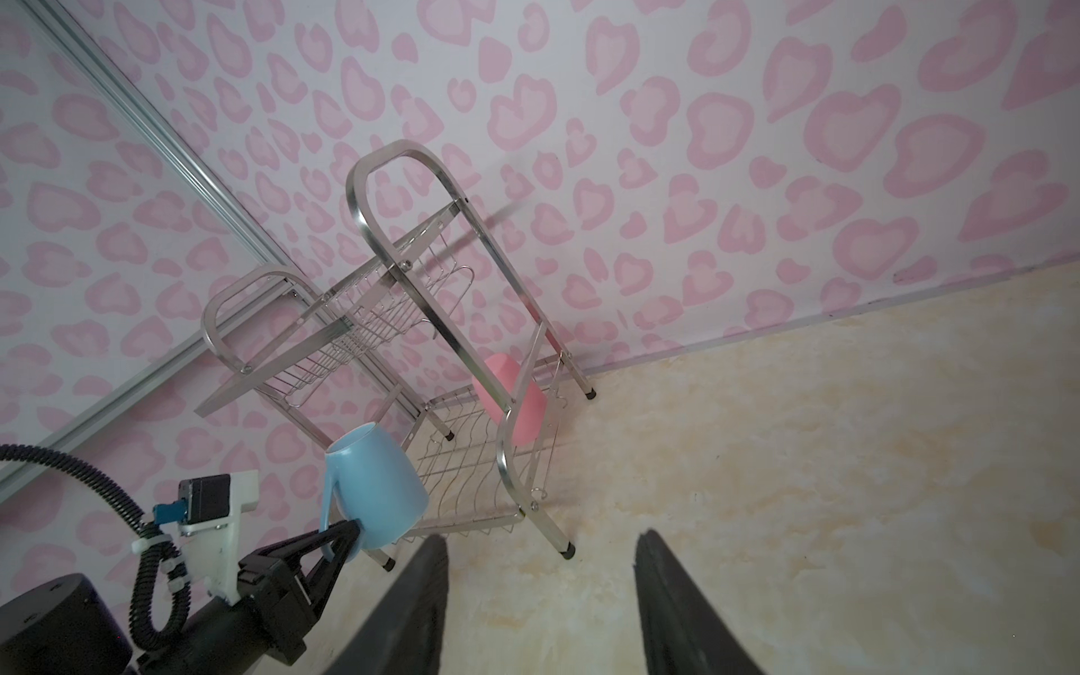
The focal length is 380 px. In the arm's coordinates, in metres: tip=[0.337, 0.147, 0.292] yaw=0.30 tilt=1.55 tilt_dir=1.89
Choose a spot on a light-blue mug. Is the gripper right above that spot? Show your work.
Light-blue mug: pixel (373, 481)
Spot straight below the gripper: below the picture
Offset right in the picture ≈ -0.254 m
Offset up in the picture ≈ 0.216 m
Picture right, in the arm's axes = (cos(yaw), sin(yaw)) = (cos(0.30), sin(0.30)) = (0.955, 0.296)
Picture up, in the arm's axes = (-sin(yaw), cos(yaw)) = (-0.296, 0.955)
Move = offset right × picture right + offset up × picture up = -0.254 × (0.955, 0.296) + 0.216 × (-0.296, 0.955) = (-0.307, 0.131) m
New position = tip + move = (0.337, 0.147) + (-0.307, 0.131) = (0.030, 0.278) m
Distance to move = √((-0.307)² + 0.131²) = 0.334 m
Lined up (within 0.02 m)? 0.334 ≥ 0.02, so no
